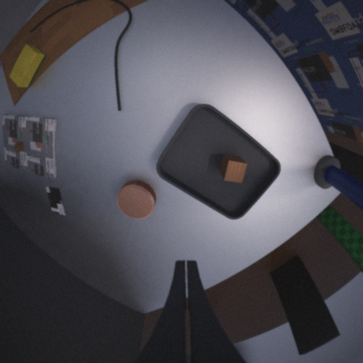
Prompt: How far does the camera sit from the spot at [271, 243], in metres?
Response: 0.46 m

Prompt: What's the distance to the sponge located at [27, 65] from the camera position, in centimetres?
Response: 23 cm

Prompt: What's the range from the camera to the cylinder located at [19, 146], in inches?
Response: 13 in

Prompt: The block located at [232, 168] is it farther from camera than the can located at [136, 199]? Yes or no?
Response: No

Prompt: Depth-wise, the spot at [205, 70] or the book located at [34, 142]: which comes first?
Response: The spot at [205, 70]

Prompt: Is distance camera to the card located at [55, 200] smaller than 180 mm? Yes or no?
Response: No

